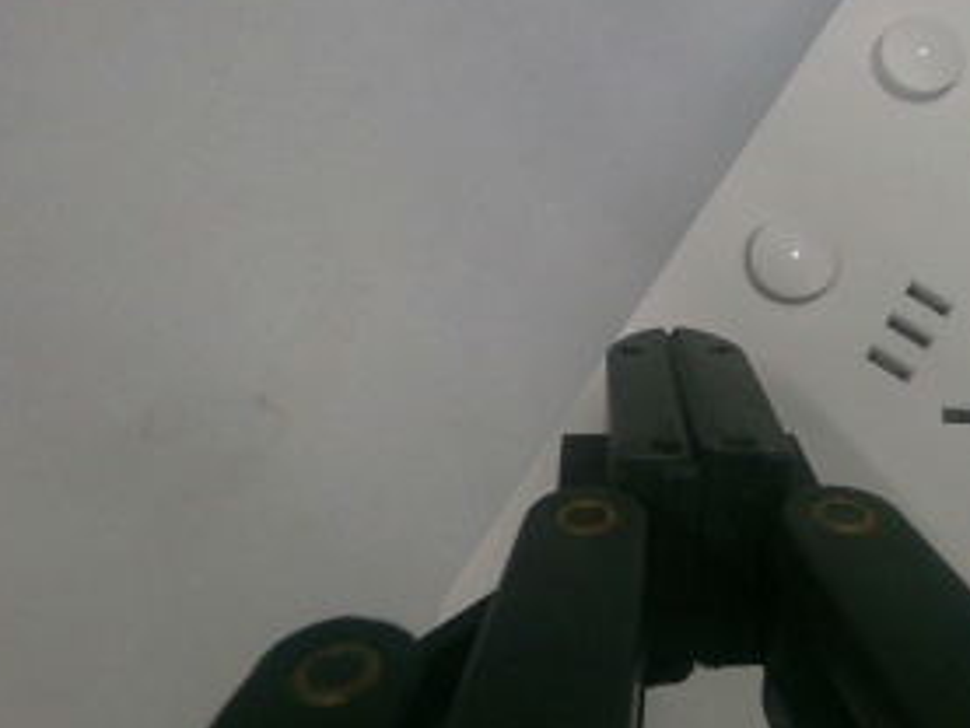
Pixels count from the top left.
Question: Is it wrong to say the round white button at <793, 257> isn't to the left of the white power strip?
Answer: yes

Question: Tapping the white power strip on its right edge sends it which way, toward the centre or away from the centre of the image?
Answer: toward the centre

